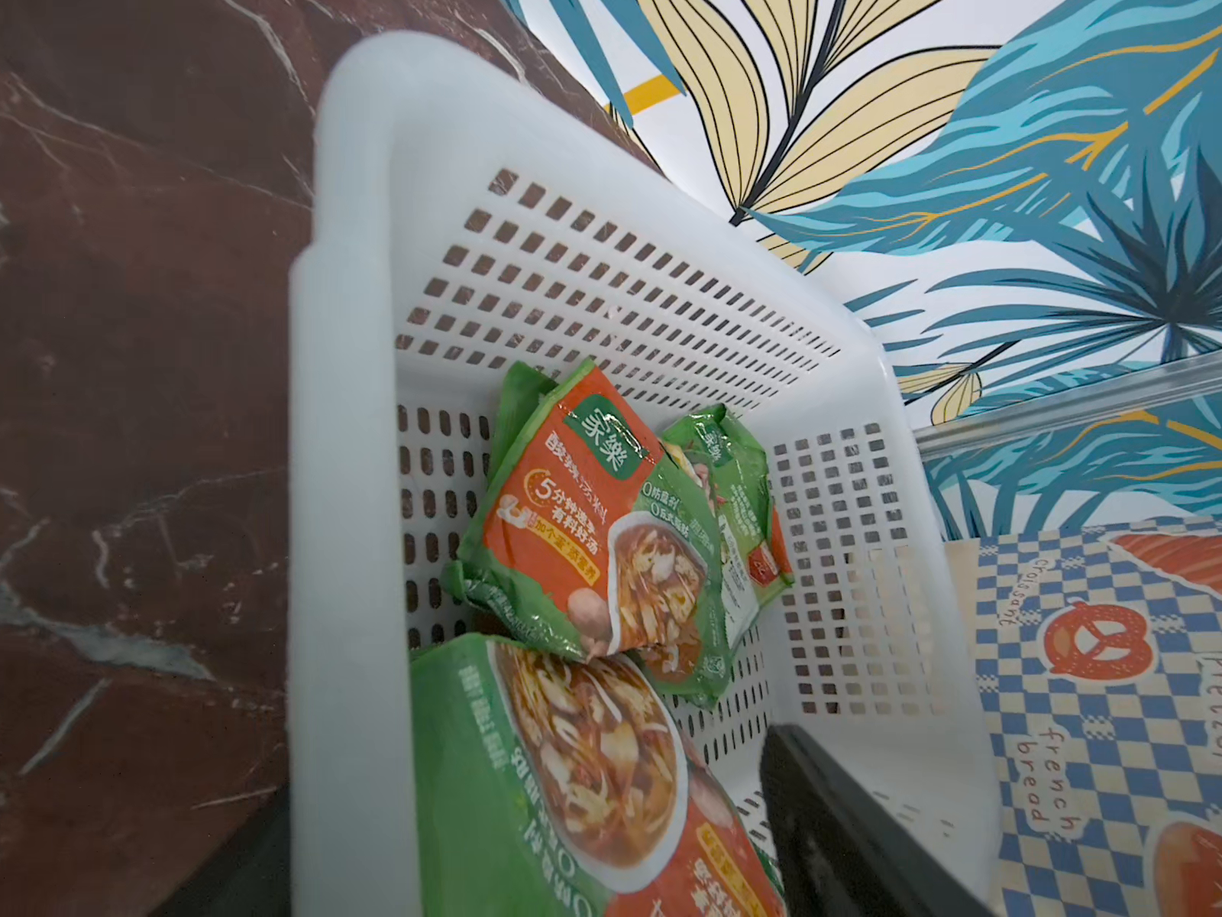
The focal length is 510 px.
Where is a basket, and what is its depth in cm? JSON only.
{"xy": [502, 243], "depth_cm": 15.8}
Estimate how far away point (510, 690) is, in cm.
15.4
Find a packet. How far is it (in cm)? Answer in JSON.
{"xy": [589, 552], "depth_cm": 19.9}
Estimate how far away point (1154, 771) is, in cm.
25.0
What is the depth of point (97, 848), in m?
0.12
